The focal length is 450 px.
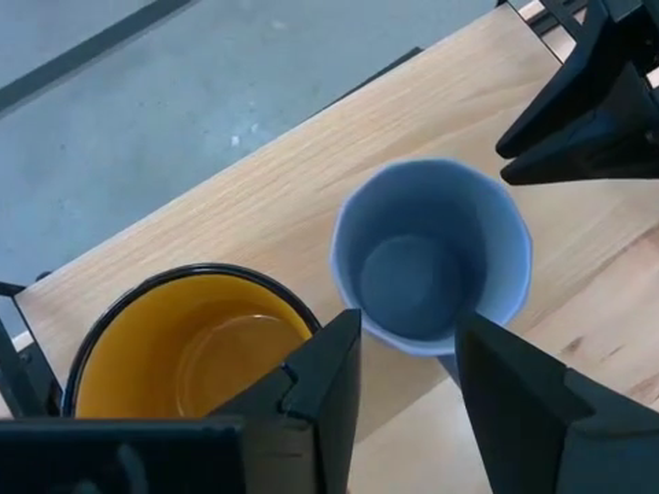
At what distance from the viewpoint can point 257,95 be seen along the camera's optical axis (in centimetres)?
142.3

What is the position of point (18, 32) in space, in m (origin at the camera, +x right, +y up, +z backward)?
(-1.013, 0.704, -1.551)

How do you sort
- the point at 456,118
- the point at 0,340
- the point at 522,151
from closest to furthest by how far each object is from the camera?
the point at 522,151, the point at 0,340, the point at 456,118

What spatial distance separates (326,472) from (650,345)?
0.46m

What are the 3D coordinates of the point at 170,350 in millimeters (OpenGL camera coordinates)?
(-87, -58, -254)

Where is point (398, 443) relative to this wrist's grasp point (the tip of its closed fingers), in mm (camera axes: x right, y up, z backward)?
(42, -157, -285)

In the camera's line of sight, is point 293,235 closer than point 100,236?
Yes

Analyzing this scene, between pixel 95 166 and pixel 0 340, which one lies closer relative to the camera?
pixel 0 340

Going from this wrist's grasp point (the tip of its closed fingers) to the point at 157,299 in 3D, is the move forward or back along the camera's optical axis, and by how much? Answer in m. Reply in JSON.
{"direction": "forward", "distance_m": 0.100}

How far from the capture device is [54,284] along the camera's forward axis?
0.983 feet

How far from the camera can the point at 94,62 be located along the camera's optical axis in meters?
1.50

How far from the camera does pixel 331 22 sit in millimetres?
1473

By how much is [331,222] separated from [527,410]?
23.7 centimetres

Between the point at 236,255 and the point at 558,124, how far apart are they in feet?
0.67

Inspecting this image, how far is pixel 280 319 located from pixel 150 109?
1.36m

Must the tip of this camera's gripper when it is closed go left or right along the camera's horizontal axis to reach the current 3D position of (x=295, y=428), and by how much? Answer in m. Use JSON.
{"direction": "left", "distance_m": 0.024}

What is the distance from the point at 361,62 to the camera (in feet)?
4.68

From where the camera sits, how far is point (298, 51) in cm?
145.4

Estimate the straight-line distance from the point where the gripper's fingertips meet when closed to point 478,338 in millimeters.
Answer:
24

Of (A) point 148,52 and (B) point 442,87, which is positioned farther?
(A) point 148,52

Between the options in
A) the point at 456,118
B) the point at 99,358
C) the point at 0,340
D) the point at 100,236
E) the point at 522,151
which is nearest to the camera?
the point at 99,358

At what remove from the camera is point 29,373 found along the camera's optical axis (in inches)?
10.13

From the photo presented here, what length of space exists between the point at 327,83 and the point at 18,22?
1.05 meters

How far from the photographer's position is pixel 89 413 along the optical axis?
0.19 m

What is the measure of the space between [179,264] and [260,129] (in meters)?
1.16

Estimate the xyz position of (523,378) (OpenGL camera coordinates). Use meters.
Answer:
(0.031, -0.021, -0.068)

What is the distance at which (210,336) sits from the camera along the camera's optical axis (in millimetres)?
277
